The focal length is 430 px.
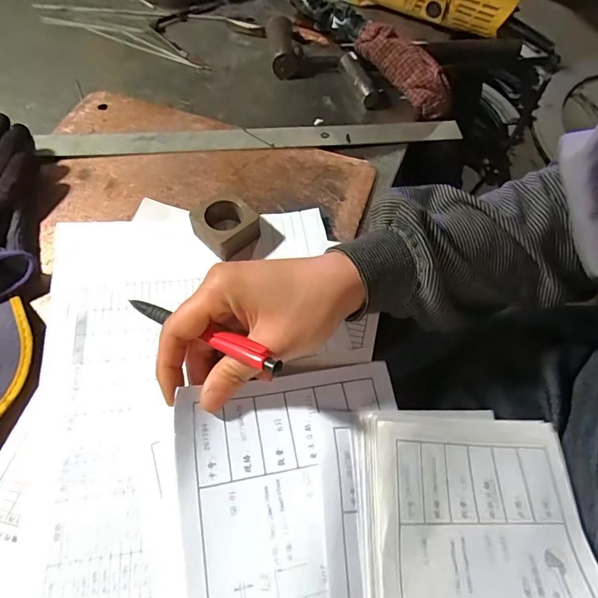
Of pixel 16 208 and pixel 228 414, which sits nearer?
pixel 228 414

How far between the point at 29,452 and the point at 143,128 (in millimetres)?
304

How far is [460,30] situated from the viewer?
0.508m

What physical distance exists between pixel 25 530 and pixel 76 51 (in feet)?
1.606

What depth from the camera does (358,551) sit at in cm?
24.1

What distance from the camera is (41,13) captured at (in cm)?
51.9

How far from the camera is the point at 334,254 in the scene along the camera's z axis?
0.863 feet

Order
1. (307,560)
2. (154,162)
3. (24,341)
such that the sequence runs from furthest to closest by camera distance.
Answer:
1. (154,162)
2. (24,341)
3. (307,560)

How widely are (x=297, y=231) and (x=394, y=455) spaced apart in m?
0.188

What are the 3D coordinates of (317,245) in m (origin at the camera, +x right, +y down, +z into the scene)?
(0.015, -0.043, 0.346)

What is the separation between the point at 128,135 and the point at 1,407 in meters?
0.267

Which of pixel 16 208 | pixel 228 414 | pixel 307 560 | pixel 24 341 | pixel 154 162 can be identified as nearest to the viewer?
pixel 307 560

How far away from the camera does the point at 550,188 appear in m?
0.283

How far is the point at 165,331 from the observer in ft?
0.803

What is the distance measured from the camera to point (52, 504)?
0.801 feet

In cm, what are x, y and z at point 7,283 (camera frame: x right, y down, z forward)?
(-21.8, -1.2, 32.0)

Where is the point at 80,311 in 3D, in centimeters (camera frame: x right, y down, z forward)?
(-15.6, 0.9, 30.6)

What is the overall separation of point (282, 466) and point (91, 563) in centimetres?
11.4

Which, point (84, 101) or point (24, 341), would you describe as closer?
point (24, 341)

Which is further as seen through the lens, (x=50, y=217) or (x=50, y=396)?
(x=50, y=217)

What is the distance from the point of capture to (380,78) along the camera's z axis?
1.504 feet

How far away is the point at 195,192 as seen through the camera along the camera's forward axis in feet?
1.256

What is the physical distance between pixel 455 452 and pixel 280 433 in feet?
0.394
